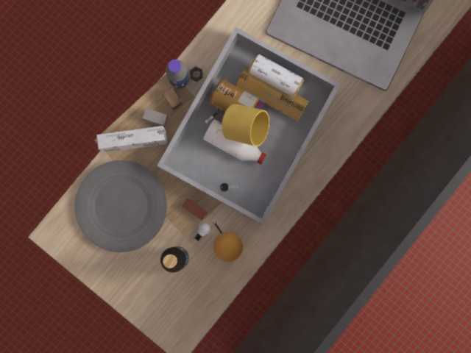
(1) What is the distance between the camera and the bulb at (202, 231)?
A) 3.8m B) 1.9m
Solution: B) 1.9m
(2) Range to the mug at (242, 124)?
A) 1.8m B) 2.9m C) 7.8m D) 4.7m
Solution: A) 1.8m
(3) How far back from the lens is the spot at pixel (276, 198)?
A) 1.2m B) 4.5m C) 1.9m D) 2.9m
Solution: C) 1.9m
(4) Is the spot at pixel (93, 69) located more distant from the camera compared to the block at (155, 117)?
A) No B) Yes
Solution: B) Yes
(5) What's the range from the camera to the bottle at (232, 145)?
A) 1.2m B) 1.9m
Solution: B) 1.9m
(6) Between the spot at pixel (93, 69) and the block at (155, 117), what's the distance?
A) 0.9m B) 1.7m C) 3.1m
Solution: A) 0.9m
